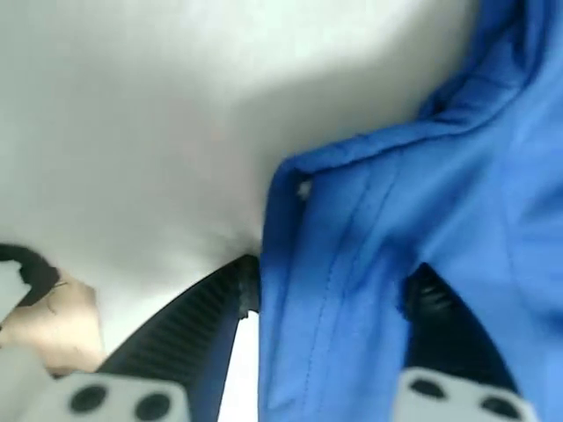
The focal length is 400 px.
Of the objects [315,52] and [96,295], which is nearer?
[315,52]

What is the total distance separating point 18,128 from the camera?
0.356ft

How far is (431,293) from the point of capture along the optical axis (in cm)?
10.9

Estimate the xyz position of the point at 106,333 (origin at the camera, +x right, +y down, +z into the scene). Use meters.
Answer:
(-0.065, 0.044, 0.142)

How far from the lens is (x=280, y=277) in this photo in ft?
0.428

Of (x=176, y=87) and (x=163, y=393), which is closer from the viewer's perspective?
(x=163, y=393)

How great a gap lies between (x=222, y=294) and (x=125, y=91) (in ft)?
0.200

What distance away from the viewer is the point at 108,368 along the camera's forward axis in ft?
0.271

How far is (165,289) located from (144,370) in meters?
0.055

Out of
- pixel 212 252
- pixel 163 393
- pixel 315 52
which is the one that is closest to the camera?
pixel 163 393

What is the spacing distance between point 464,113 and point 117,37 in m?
0.097

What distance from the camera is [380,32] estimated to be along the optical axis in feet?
0.352

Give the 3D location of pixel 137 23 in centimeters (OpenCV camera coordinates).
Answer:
(-3.8, -4.7, 10.0)

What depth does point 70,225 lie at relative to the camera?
0.122 metres

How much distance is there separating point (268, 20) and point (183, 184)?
0.052m

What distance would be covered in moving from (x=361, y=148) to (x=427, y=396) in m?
0.071

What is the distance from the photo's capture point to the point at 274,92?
0.365 ft

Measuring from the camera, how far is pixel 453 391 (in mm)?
75

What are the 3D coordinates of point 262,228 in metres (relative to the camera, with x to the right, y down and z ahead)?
(-0.008, 0.005, 0.125)

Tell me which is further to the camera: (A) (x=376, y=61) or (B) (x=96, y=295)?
(B) (x=96, y=295)

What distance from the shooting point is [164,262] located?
13.2cm

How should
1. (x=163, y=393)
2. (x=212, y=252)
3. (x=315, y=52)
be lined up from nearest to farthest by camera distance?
(x=163, y=393), (x=315, y=52), (x=212, y=252)

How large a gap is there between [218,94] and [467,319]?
88 mm
